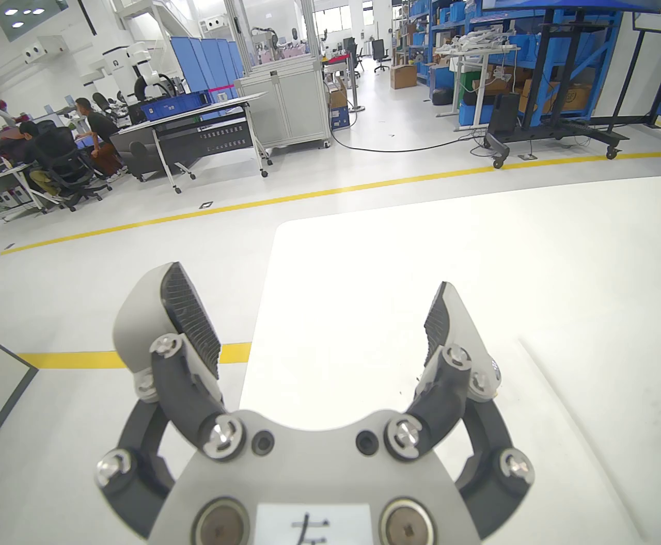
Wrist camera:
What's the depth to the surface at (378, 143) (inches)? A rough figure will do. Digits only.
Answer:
114
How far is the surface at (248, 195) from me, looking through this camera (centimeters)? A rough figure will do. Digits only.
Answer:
239
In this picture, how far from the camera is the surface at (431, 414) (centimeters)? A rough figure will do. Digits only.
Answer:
7
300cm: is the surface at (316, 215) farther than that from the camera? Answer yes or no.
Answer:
no
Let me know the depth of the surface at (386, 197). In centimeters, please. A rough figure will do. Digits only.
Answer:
195
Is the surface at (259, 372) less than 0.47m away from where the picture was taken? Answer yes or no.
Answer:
yes
